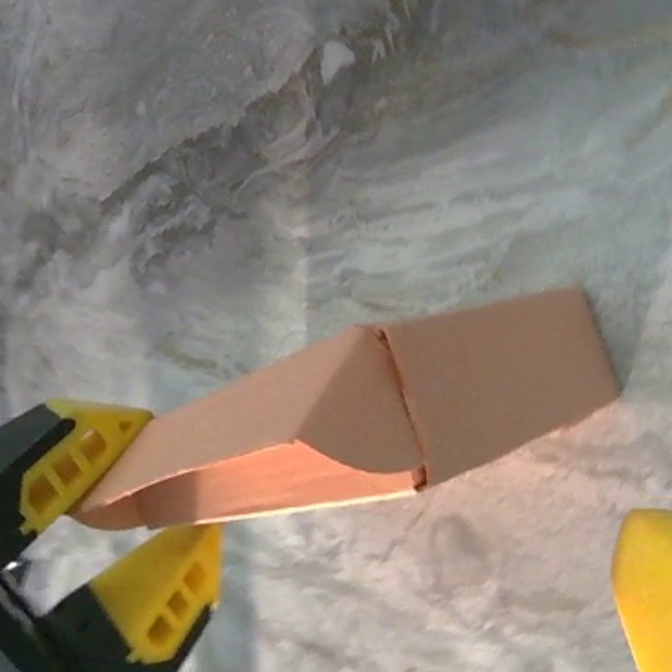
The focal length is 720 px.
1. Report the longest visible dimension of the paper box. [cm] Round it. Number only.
17
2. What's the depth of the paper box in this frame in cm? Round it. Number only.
17
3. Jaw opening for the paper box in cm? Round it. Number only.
4
